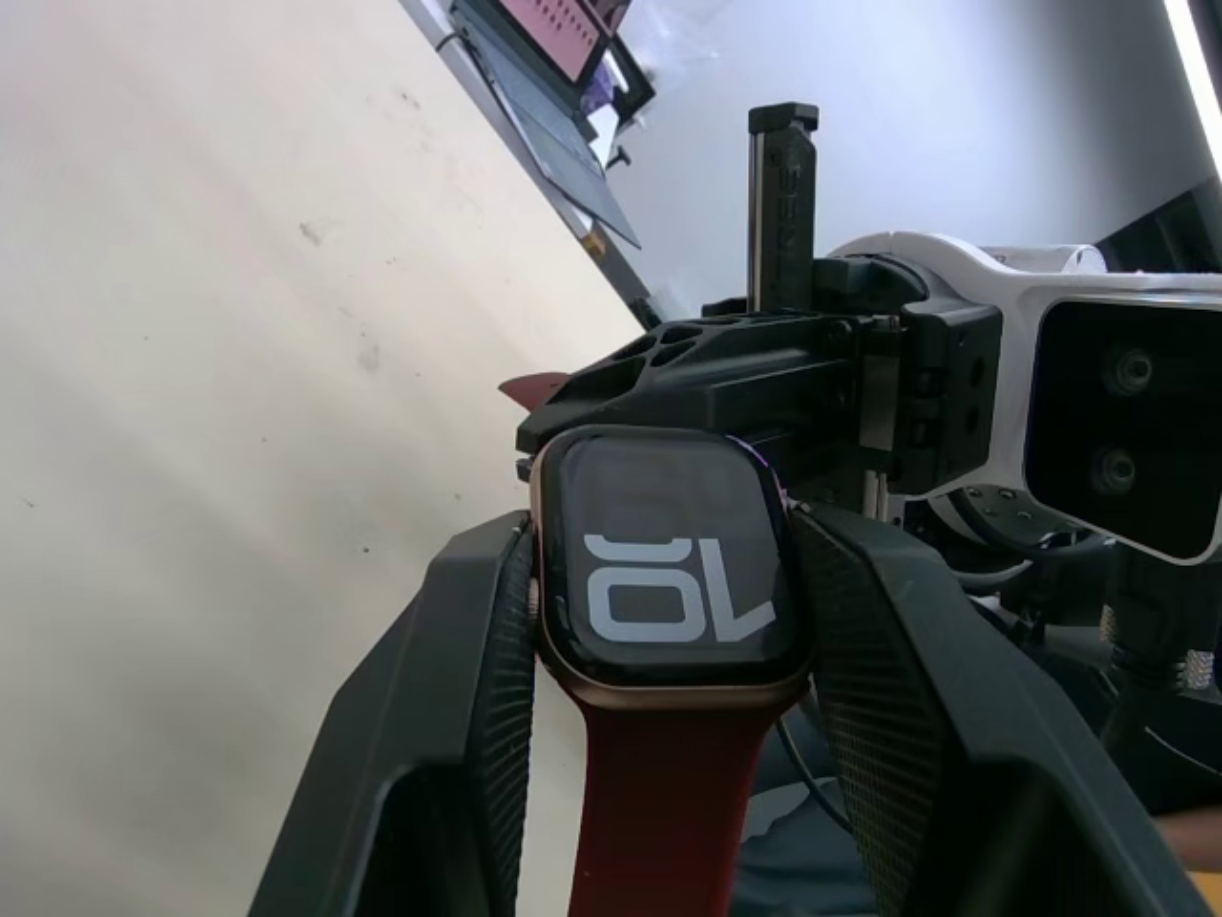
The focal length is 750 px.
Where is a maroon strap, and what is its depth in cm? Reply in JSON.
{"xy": [669, 774], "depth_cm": 9.0}
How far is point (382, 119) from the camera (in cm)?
40.4
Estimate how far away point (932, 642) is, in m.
0.065
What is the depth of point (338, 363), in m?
0.246
